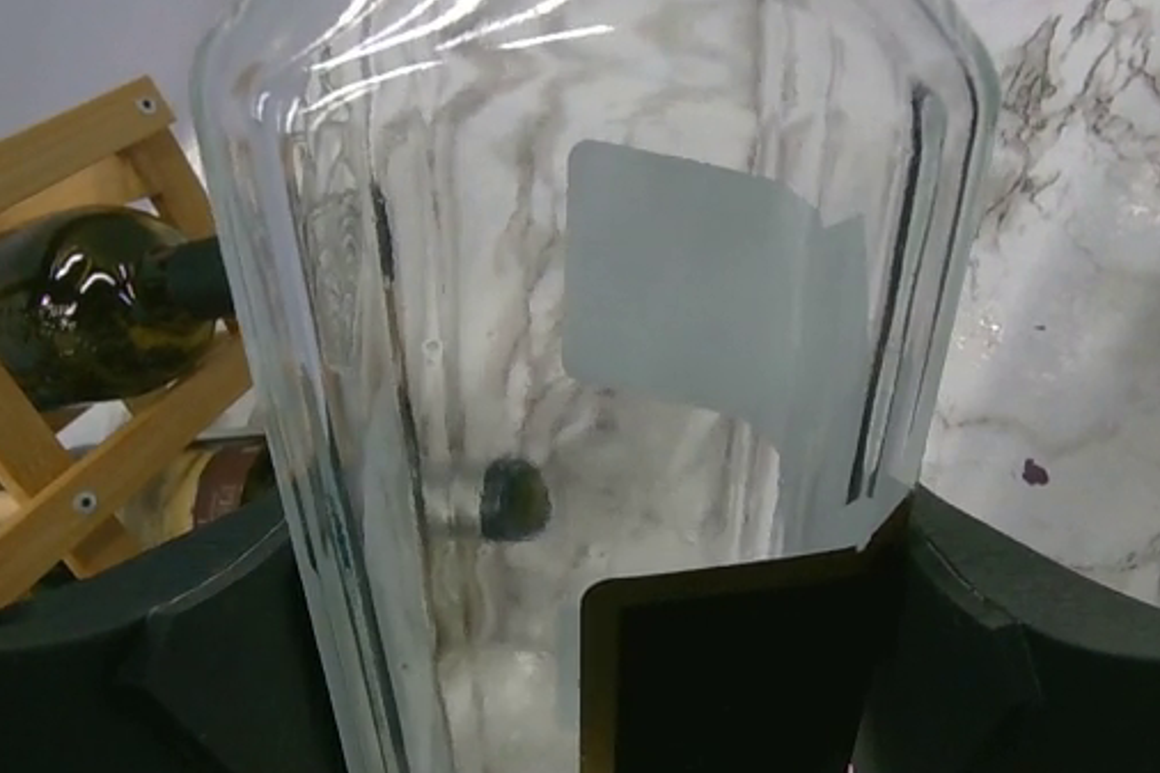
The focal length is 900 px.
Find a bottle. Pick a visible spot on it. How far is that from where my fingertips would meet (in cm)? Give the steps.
Where the fingertips would meet: pixel (613, 446), depth ~ 14.9 cm
Bottle: pixel (92, 299), depth ~ 31.5 cm
Forward = object depth - fingertip depth = 31.5 - 14.9 = 16.6 cm
Right of the fingertips ~ -19.2 cm
Down from the fingertips ~ -3.0 cm
Straight-line distance = sqrt(forward**2 + right**2 + down**2) = sqrt(16.6**2 + (-19.2)**2 + (-3.0)**2) = 25.6 cm
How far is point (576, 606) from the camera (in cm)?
8.7
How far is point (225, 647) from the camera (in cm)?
8.0
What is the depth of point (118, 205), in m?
0.341
